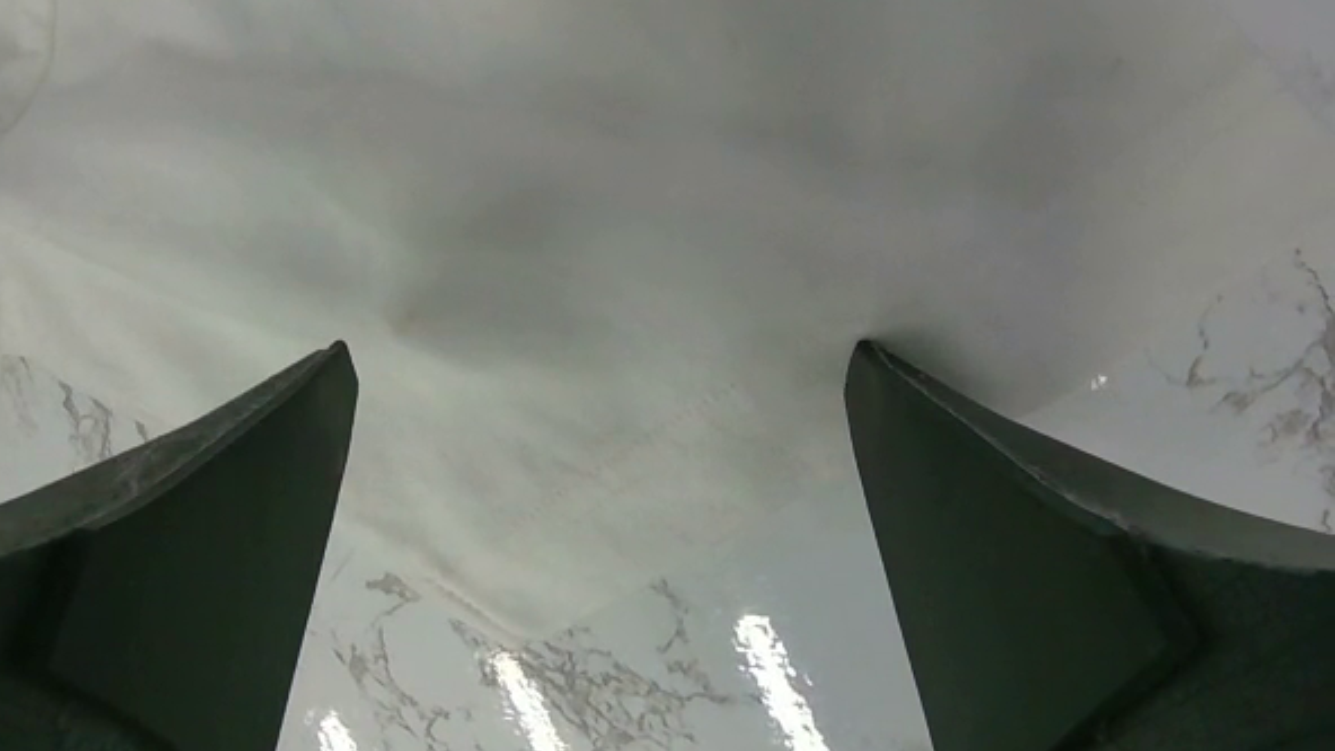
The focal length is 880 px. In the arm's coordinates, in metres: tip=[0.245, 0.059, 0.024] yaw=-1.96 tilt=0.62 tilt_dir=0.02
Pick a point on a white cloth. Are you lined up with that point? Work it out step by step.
White cloth: at (596, 64)
Where the gripper would land, going straight down: (622, 334)
Error right in the image ≈ -0.004 m
Error up in the image ≈ 0.050 m
Image right, in the arm's axes = (cos(yaw), sin(yaw)) = (cos(-1.96), sin(-1.96)) = (-0.379, -0.925)
Image up, in the arm's axes = (-sin(yaw), cos(yaw)) = (0.925, -0.379)
Move = error right × image right + error up × image up = -0.004 × (-0.379, -0.925) + 0.050 × (0.925, -0.379) = (0.048, -0.015) m
Goal = tip + move = (0.245, 0.059) + (0.048, -0.015) = (0.293, 0.044) m
Distance to move = √(0.048² + (-0.015)²) = 0.050 m
Lined up (within 0.02 m)? 0.050 ≥ 0.02, so no
